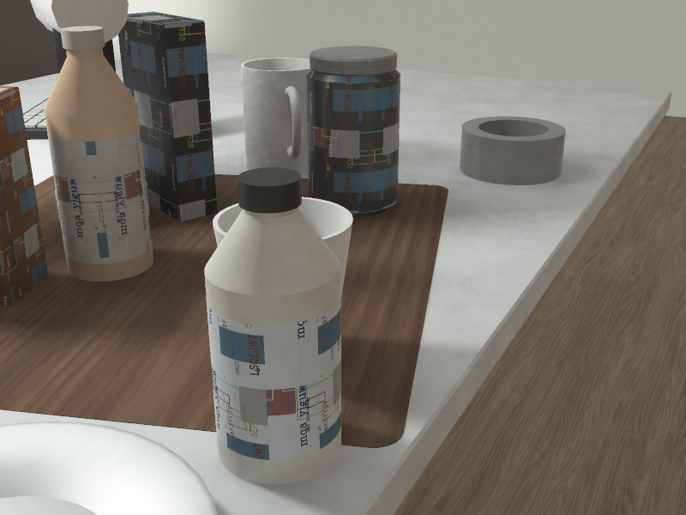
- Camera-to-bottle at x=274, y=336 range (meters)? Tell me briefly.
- Approximately 0.379 m.
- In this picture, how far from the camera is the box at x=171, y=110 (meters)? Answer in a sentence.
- I'd estimate 0.721 m.
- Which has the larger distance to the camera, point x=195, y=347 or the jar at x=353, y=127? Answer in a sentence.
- The jar at x=353, y=127 sits farther back.
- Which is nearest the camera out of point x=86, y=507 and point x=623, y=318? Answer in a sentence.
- The closer one is point x=86, y=507.
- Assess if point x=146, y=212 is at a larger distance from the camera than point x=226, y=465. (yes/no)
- Yes.
